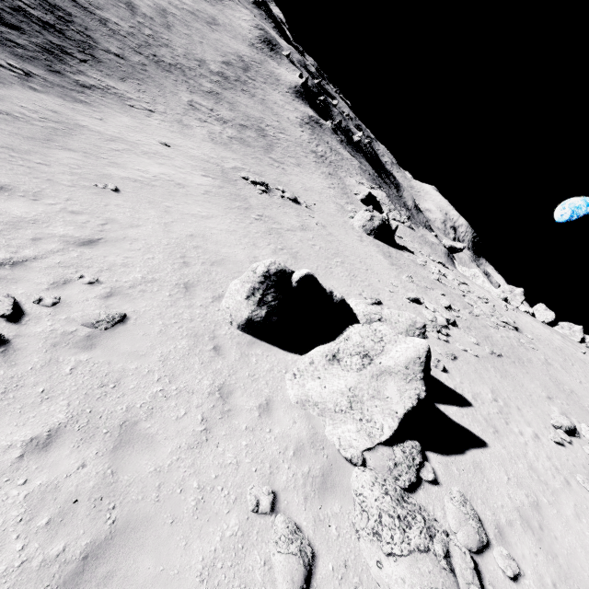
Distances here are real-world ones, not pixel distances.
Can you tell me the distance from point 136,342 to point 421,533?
7.41 metres

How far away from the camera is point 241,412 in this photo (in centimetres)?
689

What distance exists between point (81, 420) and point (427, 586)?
22.4 ft

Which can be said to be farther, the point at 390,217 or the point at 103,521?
the point at 390,217

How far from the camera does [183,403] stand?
6496mm

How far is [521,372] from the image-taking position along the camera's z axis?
15109mm

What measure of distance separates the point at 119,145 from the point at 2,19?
12.9 meters

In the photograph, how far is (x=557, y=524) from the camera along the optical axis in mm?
7719

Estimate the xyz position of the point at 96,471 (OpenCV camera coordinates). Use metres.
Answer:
(-3.30, 2.95, 4.91)

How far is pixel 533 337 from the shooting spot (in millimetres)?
22109

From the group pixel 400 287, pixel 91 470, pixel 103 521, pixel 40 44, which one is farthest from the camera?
pixel 40 44

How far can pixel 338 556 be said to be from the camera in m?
5.33

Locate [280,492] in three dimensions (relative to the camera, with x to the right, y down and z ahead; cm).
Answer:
(-28, 391, 581)

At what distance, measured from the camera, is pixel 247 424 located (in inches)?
264

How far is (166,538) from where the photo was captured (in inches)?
181

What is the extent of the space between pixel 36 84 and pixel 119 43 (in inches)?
901

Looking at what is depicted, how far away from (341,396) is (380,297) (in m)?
9.30

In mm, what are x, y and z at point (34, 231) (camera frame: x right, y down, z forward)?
(-7676, -1861, 8695)

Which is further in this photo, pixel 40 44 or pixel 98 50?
pixel 98 50

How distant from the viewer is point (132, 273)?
9.16m

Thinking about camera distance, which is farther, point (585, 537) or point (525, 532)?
point (585, 537)

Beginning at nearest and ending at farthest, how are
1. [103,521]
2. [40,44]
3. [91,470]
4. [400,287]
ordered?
1. [103,521]
2. [91,470]
3. [400,287]
4. [40,44]

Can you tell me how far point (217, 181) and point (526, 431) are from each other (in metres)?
21.7
